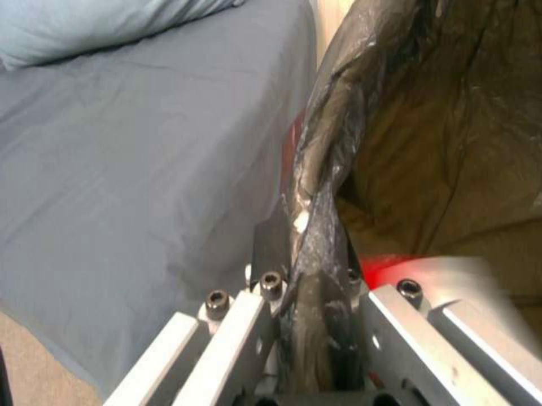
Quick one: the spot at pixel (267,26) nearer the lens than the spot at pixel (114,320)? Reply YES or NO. NO
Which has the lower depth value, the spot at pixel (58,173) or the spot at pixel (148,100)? The spot at pixel (58,173)
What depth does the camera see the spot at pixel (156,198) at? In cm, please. 33.0cm
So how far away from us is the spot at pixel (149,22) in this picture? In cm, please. 63.8cm
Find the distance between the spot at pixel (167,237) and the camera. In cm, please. 29.8cm
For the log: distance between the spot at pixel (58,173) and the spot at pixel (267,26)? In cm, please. 41.8cm
